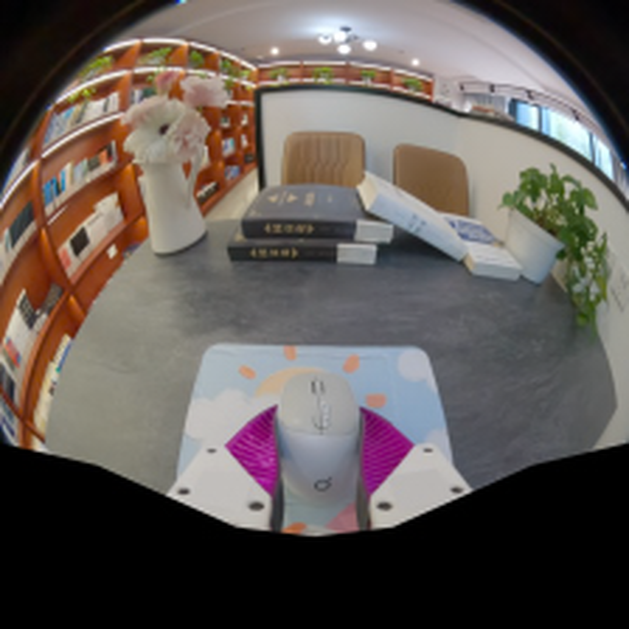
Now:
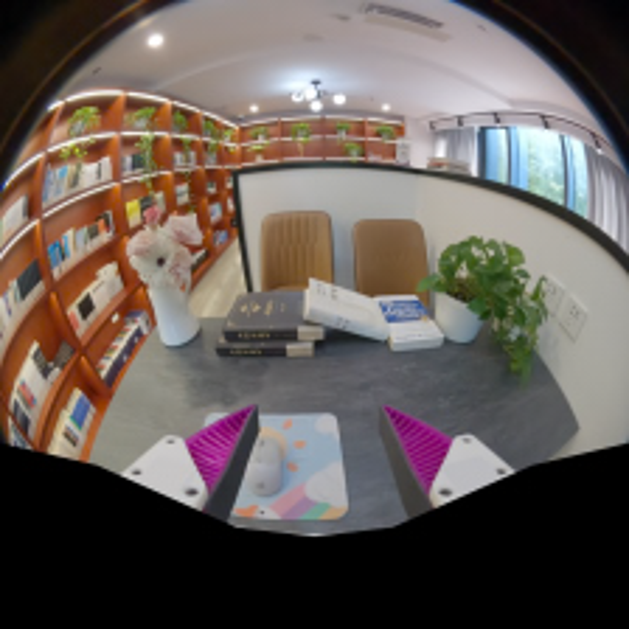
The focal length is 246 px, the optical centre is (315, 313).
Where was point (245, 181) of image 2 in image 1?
[268, 100]
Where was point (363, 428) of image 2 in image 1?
[464, 373]
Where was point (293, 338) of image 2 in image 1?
[348, 236]
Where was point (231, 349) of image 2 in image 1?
[253, 248]
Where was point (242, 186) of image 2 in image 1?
[265, 105]
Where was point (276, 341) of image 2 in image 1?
[322, 238]
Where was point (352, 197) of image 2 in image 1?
[388, 126]
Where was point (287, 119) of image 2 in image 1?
[310, 63]
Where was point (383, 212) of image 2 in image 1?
[420, 145]
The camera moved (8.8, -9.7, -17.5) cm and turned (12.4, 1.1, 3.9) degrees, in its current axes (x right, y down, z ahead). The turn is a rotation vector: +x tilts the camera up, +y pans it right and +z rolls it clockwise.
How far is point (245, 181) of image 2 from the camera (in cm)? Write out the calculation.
In image 1: (268, 100)
Lens distortion: too large to triangulate
Estimated depth ≈ 129.0 cm
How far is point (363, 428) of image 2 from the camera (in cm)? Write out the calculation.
In image 1: (464, 373)
Lens distortion: too large to triangulate
Estimated depth ≈ 40.0 cm
